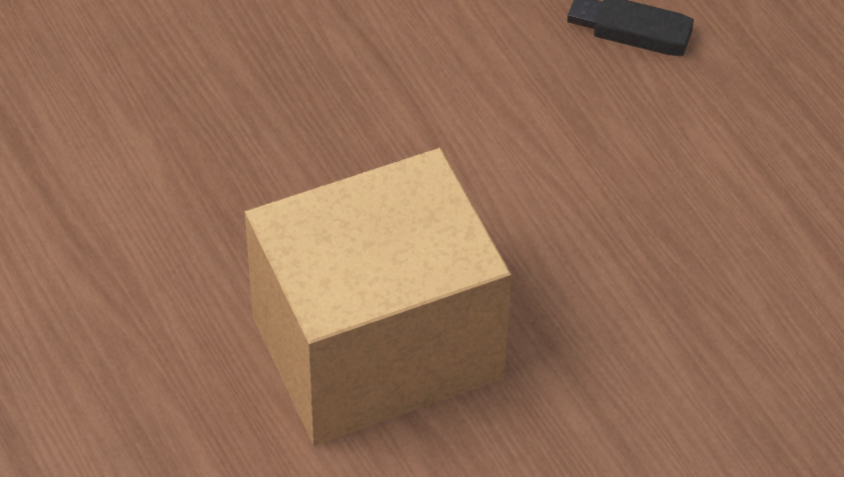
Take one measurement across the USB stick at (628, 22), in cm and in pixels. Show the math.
Actual span ~ 5.0 cm
Endpoints: (570, 8), (689, 37)
Span in pixels = sqrt((689 - 570)**2 + (37 - 8)**2) = 122 px
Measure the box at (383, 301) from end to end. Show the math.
Actual span ~ 8.8 cm
Endpoints: (340, 180), (421, 408)
Span in pixels = sqrt((421 - 340)**2 + (408 - 180)**2) = 242 px
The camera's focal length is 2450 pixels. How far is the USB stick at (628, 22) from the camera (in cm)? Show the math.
Depth = focal length * actual span / span in pixels = 2450 * 5.0 / 122 = 100.4 cm
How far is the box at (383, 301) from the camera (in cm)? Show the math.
Depth = focal length * actual span / span in pixels = 2450 * 8.8 / 242 = 89.1 cm
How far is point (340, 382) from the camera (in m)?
0.851
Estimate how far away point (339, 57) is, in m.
0.988
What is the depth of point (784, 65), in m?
0.988
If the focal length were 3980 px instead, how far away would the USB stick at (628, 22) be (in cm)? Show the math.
Depth = focal length * actual span / span in pixels = 3980 * 5.0 / 122 = 163.1 cm
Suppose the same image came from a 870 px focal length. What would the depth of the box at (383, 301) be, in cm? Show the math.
Depth = focal length * actual span / span in pixels = 870 * 8.8 / 242 = 31.6 cm
